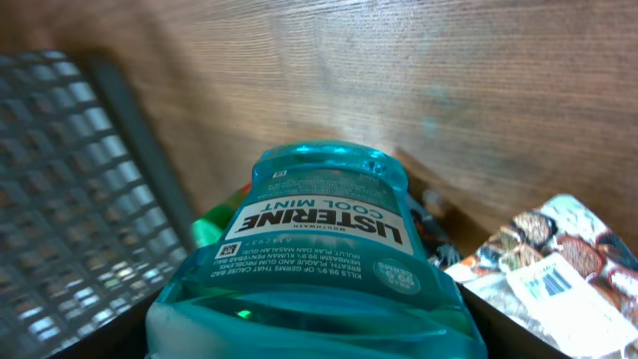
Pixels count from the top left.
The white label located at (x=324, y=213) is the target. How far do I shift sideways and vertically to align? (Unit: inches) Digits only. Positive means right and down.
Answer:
+0.1, -1.1
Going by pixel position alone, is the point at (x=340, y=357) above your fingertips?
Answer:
no
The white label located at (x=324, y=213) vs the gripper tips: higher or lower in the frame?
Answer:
higher
